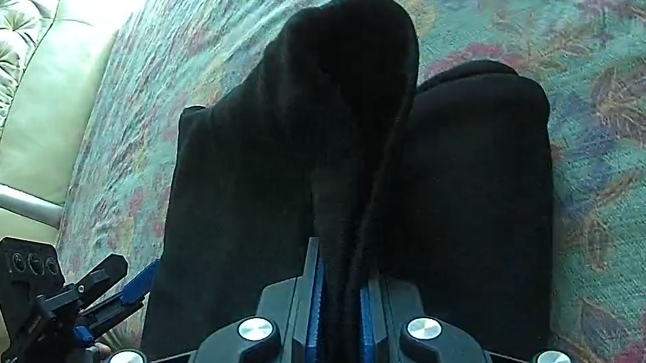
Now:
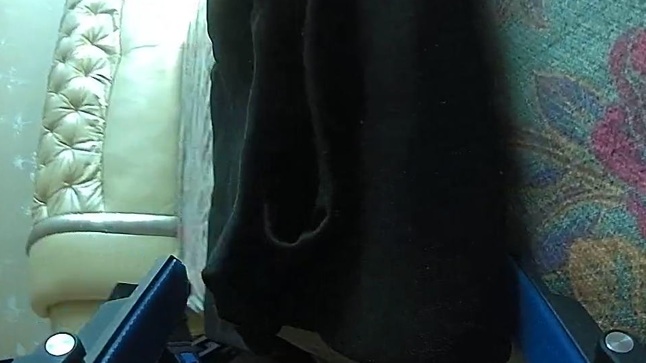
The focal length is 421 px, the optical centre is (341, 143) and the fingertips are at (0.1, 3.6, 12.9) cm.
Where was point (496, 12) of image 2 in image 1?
[564, 236]
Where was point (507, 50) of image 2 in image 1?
[563, 272]
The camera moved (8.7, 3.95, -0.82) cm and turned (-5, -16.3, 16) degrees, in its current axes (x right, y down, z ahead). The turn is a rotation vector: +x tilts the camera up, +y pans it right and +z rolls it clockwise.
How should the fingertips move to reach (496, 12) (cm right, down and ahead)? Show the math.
Match in image 1: (564, 236)
Lens distortion: too large to triangulate
Estimated depth ≈ 13.3 cm
Right of the camera ≈ 5.3 cm
Down from the camera ≈ -4.5 cm
Offset = (right, down, depth) - fingertips = (5.3, -4.5, 13.3) - (0.1, 3.6, 12.9) = (5.2, -8.1, 0.4) cm
Would the fingertips close on that exact spot? no
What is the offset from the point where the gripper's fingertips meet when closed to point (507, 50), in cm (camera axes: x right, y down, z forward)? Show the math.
Match in image 1: (563, 272)
Lens distortion: too large to triangulate
Estimated depth ≈ 12.9 cm
Right of the camera ≈ 5.5 cm
Down from the camera ≈ -3.1 cm
Offset = (right, down, depth) - fingertips = (5.5, -3.1, 12.9) - (0.1, 3.6, 12.9) = (5.4, -6.7, 0.0) cm
Would the fingertips close on that exact spot? no
